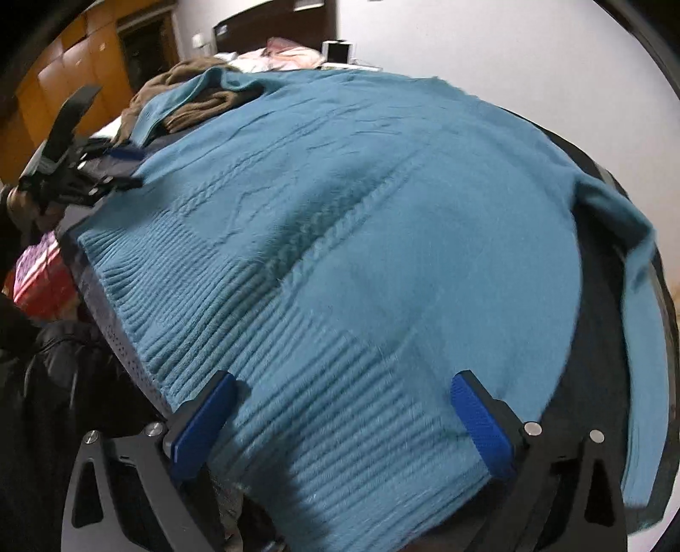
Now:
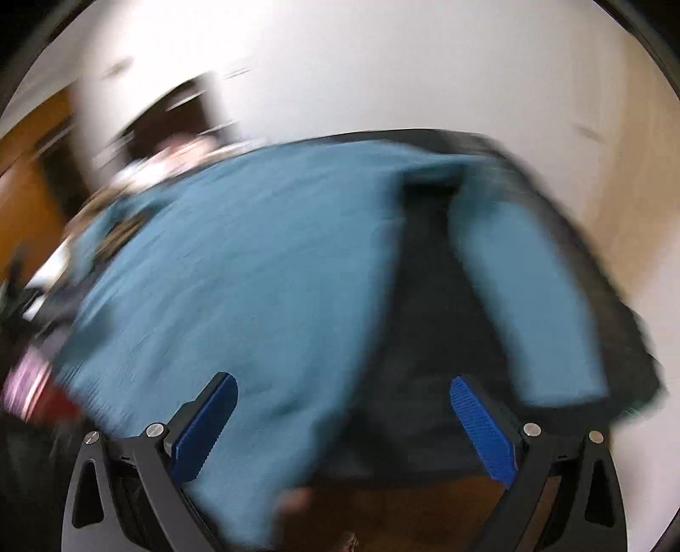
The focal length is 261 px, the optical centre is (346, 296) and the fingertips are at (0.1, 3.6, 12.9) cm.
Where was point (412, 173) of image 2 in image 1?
[584, 187]
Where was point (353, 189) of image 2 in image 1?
[527, 168]
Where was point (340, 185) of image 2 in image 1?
[513, 156]
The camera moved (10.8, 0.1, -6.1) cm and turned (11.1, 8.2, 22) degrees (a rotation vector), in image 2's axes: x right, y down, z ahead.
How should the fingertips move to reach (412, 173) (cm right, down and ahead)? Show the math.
Same point in image 1: (584, 187)
Lens distortion: too large to triangulate
Depth by eye ≈ 27.9 cm
Right of the camera ≈ 7.9 cm
Down from the camera ≈ -14.6 cm
From the fingertips = (right, down, depth) − fingertips = (7.9, -14.6, 27.9) − (0.1, 3.6, 12.9) = (7.8, -18.2, 15.0) cm
Would closing now pinch that exact spot? no
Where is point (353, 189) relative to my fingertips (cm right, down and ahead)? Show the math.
Same point in image 1: (527, 168)
Lens distortion: too large to triangulate
Depth by eye ≈ 30.3 cm
Right of the camera ≈ 0.9 cm
Down from the camera ≈ -13.2 cm
From the fingertips = (right, down, depth) − fingertips = (0.9, -13.2, 30.3) − (0.1, 3.6, 12.9) = (0.8, -16.8, 17.4) cm
Would closing now pinch that exact spot? no
